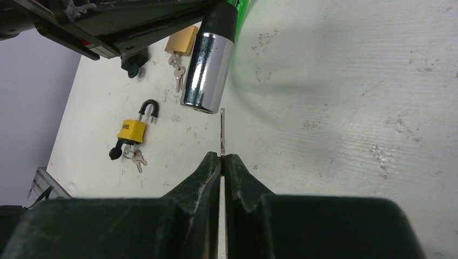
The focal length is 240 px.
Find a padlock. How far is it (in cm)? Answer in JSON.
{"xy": [132, 130], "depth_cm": 38.3}
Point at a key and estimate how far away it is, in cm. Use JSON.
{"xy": [180, 70], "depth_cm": 37.6}
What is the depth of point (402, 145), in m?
0.19
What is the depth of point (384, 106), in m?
0.20
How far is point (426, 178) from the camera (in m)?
0.18
